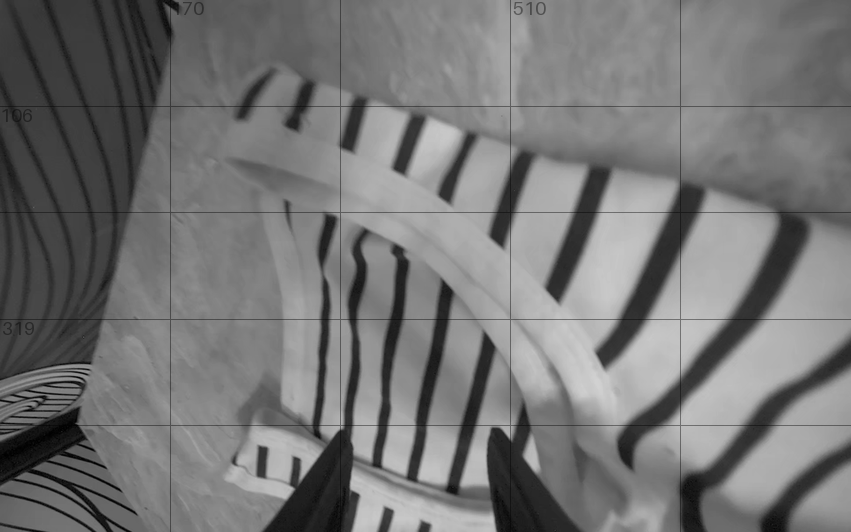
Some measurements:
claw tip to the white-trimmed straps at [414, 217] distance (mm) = 67
